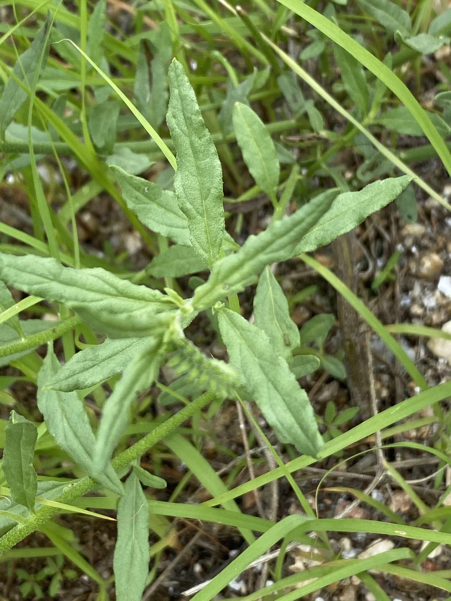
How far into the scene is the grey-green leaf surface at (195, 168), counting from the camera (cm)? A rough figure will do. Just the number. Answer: 18
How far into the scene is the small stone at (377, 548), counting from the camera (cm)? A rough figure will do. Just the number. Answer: 22
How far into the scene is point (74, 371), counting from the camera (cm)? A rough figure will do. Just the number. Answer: 18
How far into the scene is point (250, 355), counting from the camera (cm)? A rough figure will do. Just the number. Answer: 17
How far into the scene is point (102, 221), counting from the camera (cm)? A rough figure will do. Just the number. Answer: 29
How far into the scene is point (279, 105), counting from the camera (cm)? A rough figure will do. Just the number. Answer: 27
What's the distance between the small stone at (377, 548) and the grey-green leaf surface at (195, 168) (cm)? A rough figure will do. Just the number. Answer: 11
